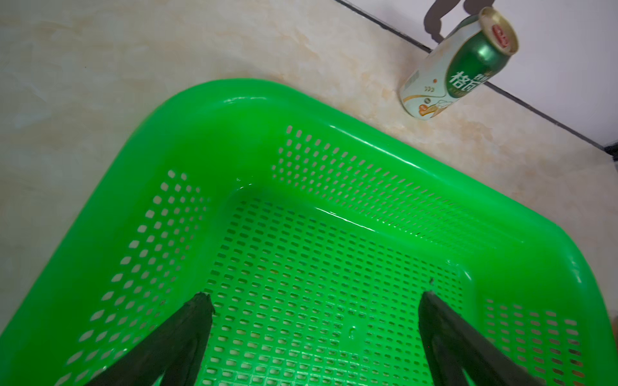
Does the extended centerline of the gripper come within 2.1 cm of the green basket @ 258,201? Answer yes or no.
no
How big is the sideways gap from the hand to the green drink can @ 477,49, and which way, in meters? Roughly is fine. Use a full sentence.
To be in line with the green drink can @ 477,49, the fingertips should slide 0.17 m to the right.
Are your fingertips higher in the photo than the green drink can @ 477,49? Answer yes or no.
No.
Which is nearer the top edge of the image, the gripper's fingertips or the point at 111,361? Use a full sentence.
The gripper's fingertips are closer to the top edge than the point at 111,361.
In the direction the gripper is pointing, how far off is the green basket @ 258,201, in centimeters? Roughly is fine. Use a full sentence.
To be level with the green basket @ 258,201, the gripper must still advance 11 cm.
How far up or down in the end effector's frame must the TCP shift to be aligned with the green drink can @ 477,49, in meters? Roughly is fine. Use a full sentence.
The up/down move of the end effector in its own frame that lines it up with the green drink can @ 477,49 is 0.10 m up.
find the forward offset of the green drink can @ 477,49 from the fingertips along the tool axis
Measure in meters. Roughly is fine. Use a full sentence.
Projected onto the approach axis, the distance from the fingertips to the green drink can @ 477,49 comes to 0.19 m.
